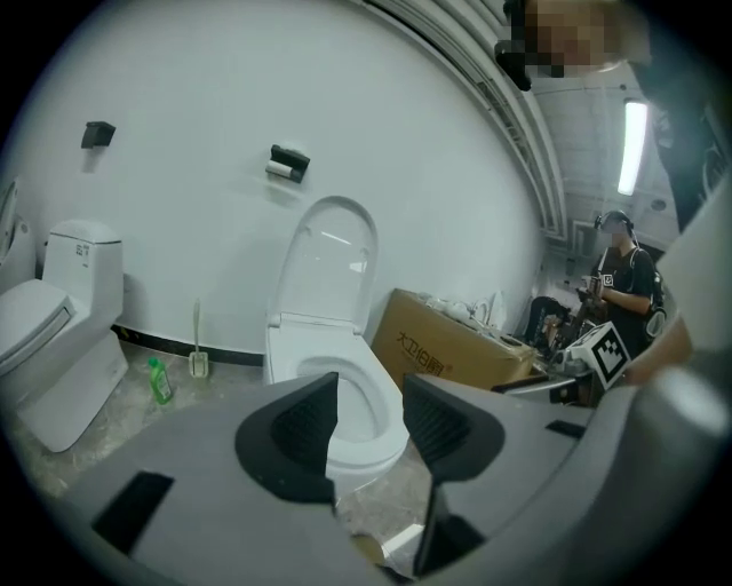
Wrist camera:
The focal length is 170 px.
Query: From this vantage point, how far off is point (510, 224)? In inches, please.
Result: It's roughly 67.0 inches from the lens.
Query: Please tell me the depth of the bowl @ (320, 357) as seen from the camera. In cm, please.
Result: Somewhere near 54.0 centimeters.
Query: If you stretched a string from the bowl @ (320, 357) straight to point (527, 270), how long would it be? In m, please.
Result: Around 3.751 meters, point to point.
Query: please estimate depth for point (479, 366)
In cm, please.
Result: The depth is 57.2 centimeters.
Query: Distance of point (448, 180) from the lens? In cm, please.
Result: It's 106.7 centimeters away.
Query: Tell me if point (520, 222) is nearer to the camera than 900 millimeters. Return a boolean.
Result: false
